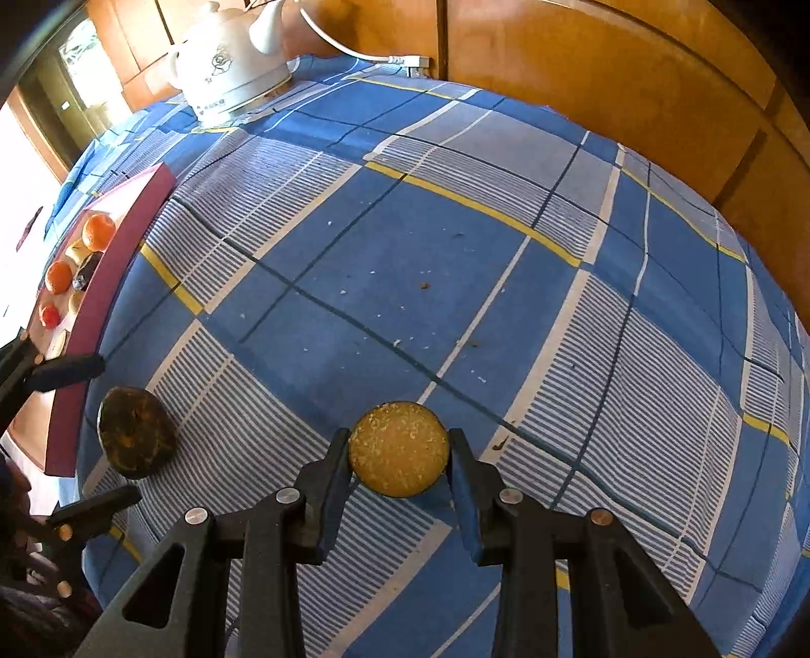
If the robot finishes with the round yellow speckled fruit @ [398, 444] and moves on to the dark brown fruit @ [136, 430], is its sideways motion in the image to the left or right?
left
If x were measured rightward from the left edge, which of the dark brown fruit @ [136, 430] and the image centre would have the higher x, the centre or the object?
the centre
